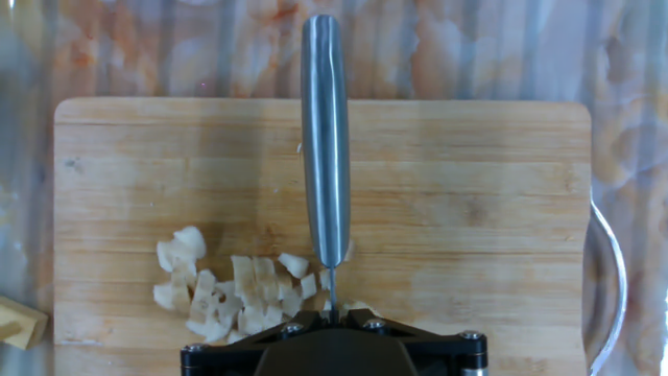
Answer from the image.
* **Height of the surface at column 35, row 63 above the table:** 0cm
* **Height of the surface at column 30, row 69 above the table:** 0cm
